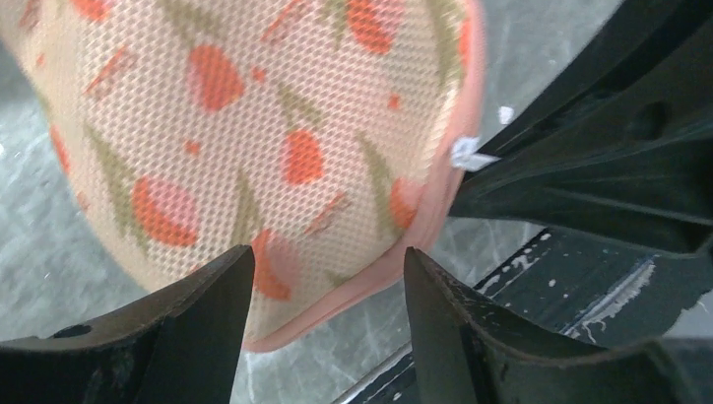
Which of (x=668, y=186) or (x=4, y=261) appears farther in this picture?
(x=4, y=261)

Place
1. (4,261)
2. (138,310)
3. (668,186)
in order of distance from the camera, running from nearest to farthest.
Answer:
(138,310), (668,186), (4,261)

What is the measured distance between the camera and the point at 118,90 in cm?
14.8

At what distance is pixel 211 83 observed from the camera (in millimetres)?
153

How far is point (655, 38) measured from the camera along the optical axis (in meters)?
0.10

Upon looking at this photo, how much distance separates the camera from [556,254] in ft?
0.87

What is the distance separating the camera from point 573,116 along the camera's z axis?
119mm

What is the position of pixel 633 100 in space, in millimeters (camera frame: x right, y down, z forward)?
(64, -23, 99)

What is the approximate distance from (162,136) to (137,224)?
0.113 ft

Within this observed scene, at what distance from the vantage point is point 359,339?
239mm

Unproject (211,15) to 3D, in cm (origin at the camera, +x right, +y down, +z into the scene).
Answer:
(-5.2, -6.6, 15.0)

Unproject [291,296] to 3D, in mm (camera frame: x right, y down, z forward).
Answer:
(-26, 38, 169)

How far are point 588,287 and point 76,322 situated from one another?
29.3cm

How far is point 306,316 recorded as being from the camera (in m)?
0.17

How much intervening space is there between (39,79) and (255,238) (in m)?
0.10

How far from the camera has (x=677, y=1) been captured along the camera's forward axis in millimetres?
91

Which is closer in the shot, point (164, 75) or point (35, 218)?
point (164, 75)

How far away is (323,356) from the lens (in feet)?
0.77

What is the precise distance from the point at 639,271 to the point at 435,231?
0.20 metres

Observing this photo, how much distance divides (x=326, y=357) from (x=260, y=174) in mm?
123

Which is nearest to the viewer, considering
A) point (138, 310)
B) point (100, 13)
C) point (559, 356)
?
point (559, 356)

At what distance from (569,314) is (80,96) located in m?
0.28

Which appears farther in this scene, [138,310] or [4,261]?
[4,261]
